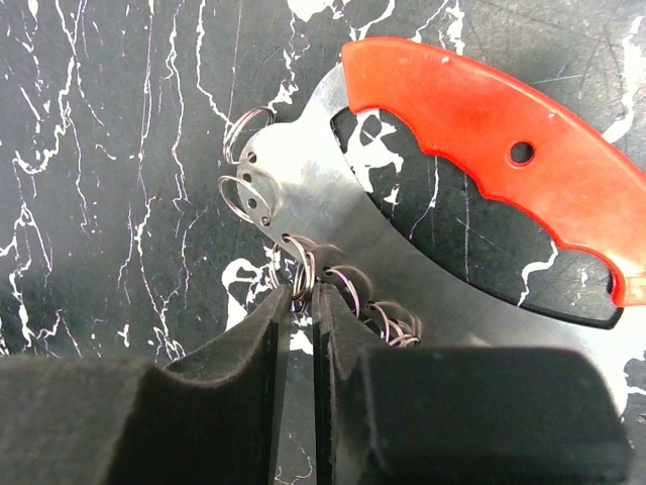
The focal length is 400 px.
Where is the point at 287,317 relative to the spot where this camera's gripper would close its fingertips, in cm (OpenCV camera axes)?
(-0.5, 0.8, -1.1)

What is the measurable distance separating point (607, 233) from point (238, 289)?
134 millimetres

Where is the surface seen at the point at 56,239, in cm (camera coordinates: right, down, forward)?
(-15.0, -0.4, 22.1)

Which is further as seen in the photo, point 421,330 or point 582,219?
point 421,330

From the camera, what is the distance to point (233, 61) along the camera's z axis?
139 millimetres

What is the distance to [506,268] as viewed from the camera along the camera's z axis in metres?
0.123

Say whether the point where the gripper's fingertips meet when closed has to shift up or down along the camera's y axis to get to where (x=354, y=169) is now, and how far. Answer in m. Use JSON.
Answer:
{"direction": "up", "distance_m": 0.043}

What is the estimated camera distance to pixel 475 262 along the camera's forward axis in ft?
0.415

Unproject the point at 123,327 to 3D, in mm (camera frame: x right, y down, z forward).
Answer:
(-112, 45, 220)

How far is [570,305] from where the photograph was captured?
0.119 metres

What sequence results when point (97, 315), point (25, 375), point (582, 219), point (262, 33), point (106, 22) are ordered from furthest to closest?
point (97, 315) → point (106, 22) → point (262, 33) → point (582, 219) → point (25, 375)

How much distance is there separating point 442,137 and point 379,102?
0.071 ft

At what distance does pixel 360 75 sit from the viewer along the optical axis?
0.116 meters

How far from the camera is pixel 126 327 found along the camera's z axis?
0.718 ft

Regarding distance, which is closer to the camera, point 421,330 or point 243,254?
point 421,330

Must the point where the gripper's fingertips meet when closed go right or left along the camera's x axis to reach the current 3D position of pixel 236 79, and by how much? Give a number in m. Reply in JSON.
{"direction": "left", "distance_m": 0.023}

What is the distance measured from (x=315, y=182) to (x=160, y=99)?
75mm

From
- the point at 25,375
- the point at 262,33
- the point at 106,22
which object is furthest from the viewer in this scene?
the point at 106,22

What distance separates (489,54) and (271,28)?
0.069 meters

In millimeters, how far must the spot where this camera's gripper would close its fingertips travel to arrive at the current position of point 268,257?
22

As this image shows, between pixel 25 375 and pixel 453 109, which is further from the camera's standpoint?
pixel 453 109

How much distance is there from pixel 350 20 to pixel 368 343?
0.310 feet

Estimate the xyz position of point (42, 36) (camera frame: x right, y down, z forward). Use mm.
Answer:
(-125, -93, 175)

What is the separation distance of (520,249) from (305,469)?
14.8cm

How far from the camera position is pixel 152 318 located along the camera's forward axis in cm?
20.6

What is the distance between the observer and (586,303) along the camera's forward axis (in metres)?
0.116

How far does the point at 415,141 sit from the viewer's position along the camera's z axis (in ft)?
0.402
